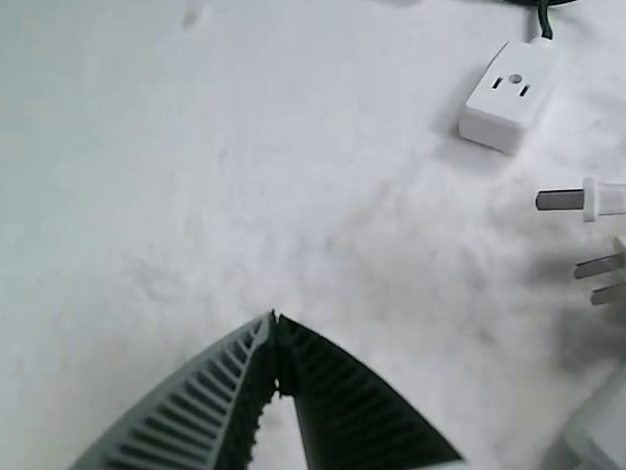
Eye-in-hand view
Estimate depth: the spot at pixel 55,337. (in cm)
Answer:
20
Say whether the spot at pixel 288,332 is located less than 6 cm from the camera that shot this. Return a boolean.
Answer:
False
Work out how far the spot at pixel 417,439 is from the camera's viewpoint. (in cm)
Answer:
9
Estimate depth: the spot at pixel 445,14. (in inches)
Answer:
9
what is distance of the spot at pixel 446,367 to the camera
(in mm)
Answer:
169
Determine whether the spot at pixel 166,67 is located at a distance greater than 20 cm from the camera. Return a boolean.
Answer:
True
